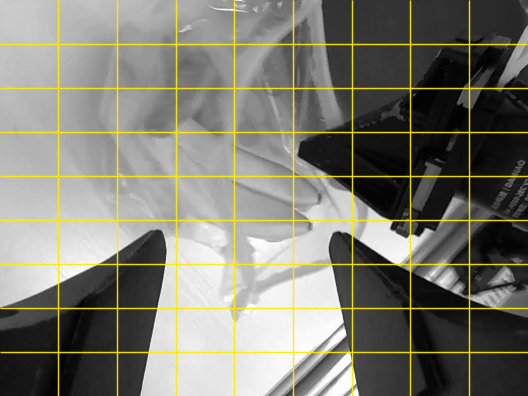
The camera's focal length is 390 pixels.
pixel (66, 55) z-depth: 14 in
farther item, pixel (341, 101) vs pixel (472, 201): pixel (341, 101)
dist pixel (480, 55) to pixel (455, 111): 1 in
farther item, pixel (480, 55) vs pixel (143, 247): pixel (480, 55)
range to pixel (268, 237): 12 in
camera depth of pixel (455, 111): 7 in
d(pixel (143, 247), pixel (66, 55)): 12 in
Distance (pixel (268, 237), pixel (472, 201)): 6 in
